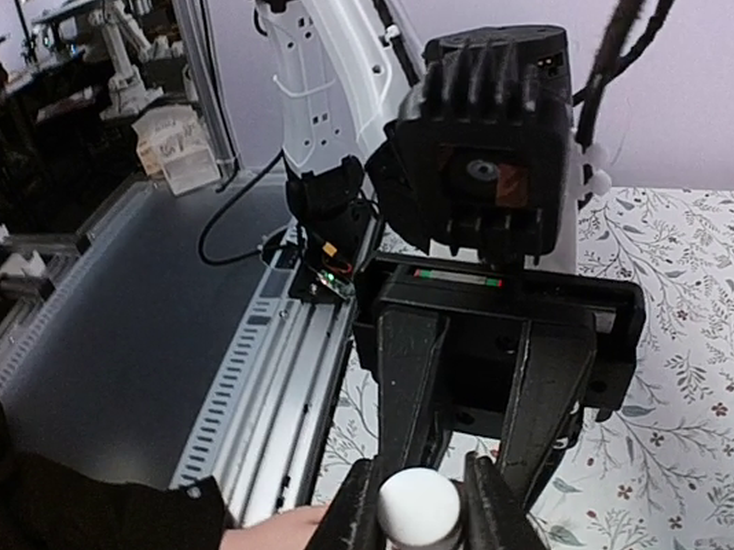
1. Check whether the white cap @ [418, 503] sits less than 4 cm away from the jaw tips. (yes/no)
yes
